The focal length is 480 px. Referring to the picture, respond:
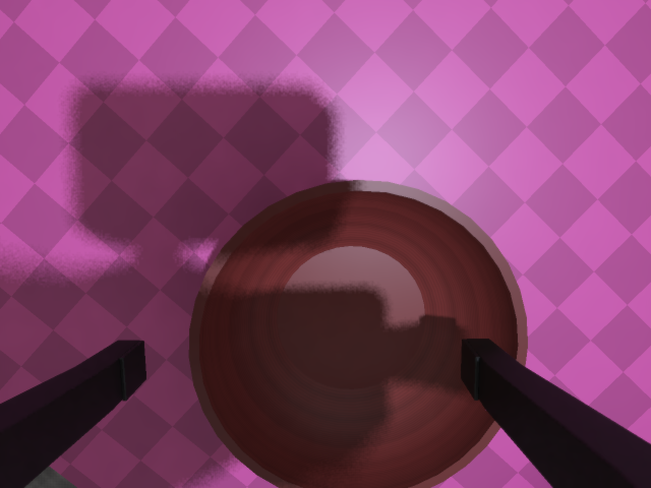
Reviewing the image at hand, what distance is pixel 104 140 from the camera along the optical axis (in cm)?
16.3

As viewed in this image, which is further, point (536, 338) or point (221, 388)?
point (536, 338)

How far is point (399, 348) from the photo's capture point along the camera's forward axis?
0.17 m

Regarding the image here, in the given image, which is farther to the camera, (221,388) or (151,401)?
(151,401)

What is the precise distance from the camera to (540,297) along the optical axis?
0.577ft

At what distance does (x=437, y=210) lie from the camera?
0.450ft

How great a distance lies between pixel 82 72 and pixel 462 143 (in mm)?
131

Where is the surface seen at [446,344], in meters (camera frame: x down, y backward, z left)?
(0.035, -0.168, -0.042)

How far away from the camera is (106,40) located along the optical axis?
0.16m

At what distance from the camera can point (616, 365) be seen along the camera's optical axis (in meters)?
0.18

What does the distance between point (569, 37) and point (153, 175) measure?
150 millimetres

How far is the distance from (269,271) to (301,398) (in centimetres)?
4.8

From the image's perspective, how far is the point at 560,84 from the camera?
165mm

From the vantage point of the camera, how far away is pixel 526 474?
18.6cm

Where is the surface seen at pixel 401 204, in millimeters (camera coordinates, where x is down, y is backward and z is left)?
(-12, -146, -23)

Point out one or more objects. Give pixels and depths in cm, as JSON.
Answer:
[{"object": "bowl", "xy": [352, 338], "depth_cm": 17.2}]

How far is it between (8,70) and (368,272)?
13.9 centimetres
